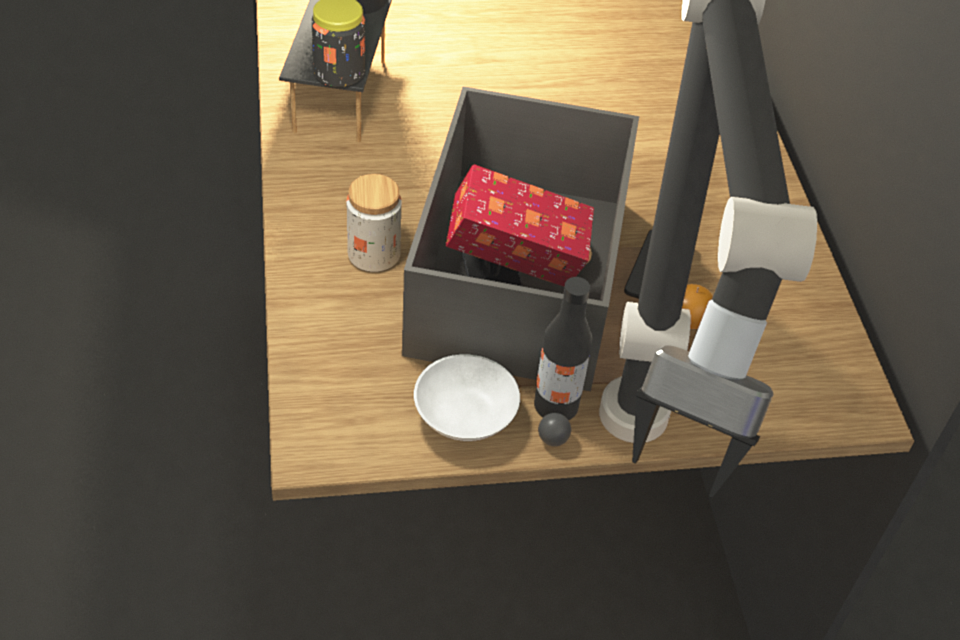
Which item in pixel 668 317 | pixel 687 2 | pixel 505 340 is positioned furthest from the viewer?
pixel 505 340

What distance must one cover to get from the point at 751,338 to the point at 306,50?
40.38 inches

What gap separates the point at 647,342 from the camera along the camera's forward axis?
1.504 m

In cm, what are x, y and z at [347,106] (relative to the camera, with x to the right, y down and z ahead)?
(-21.6, -34.7, 204.5)

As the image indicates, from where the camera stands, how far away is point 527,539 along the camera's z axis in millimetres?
2544

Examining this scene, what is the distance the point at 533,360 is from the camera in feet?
5.448

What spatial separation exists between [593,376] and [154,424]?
4.344ft

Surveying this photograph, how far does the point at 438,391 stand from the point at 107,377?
133.2 centimetres

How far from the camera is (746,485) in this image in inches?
94.49

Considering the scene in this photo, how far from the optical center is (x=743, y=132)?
1.185m

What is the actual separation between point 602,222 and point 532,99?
0.219 metres

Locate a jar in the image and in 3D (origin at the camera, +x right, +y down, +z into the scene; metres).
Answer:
(374, 222), at (-0.145, -0.134, 1.725)

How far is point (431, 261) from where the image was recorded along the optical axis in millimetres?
1777

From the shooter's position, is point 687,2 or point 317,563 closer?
point 687,2

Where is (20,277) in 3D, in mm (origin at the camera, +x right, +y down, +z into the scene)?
(-1069, -99, 2923)

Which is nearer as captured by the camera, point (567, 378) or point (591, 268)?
point (567, 378)

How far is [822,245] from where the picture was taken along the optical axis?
190.1 centimetres

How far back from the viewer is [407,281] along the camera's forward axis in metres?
1.593

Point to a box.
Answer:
(520, 226)
